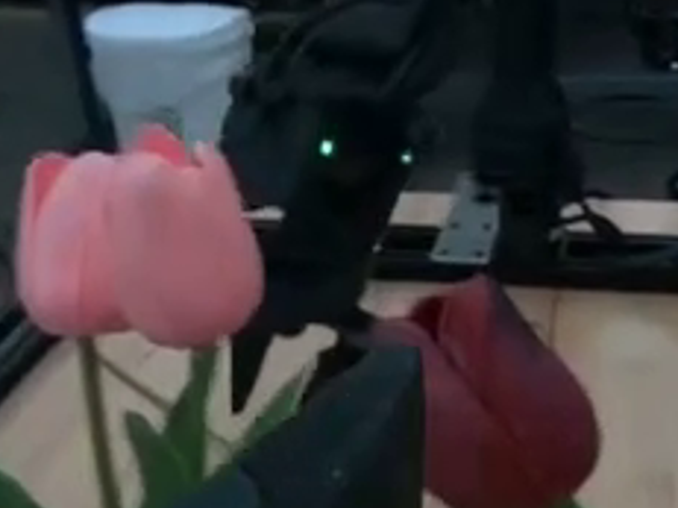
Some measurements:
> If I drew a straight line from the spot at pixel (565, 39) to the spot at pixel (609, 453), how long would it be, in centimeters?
~282.9 centimeters
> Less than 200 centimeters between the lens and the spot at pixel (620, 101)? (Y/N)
N
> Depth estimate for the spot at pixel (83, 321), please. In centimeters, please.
~24.1 centimeters
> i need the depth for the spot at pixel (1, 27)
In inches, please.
~201.2 inches
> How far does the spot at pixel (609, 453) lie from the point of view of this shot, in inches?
~24.3 inches
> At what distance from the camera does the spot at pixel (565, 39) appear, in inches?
~127.3 inches
